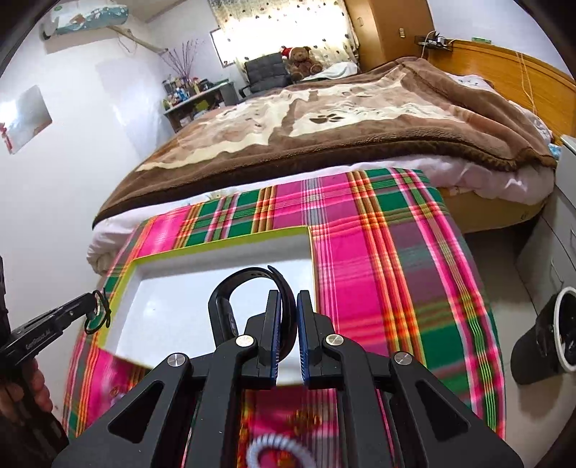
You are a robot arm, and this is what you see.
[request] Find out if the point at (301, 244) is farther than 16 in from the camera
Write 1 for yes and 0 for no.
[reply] 0
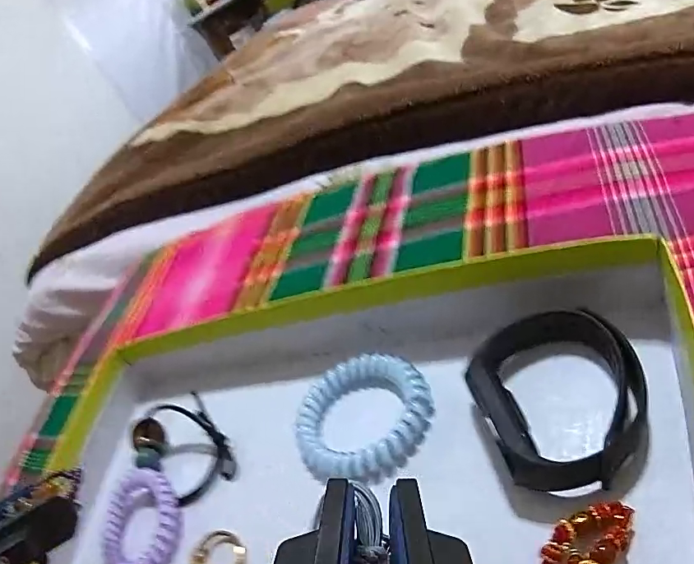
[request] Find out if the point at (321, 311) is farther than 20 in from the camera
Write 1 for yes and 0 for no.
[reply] 0
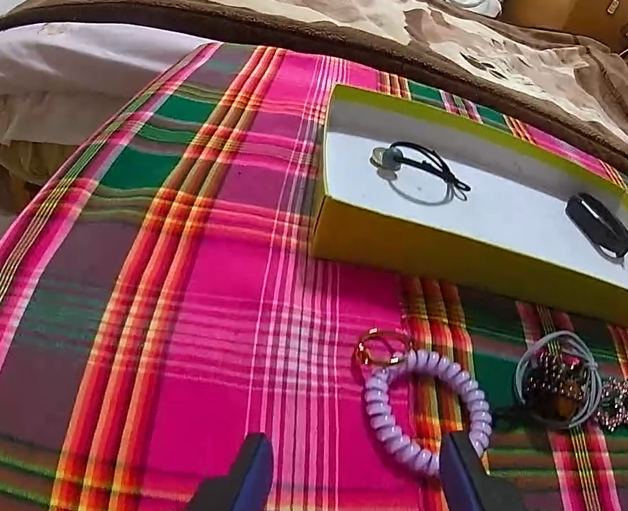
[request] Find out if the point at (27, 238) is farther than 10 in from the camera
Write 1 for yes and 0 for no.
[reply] 0
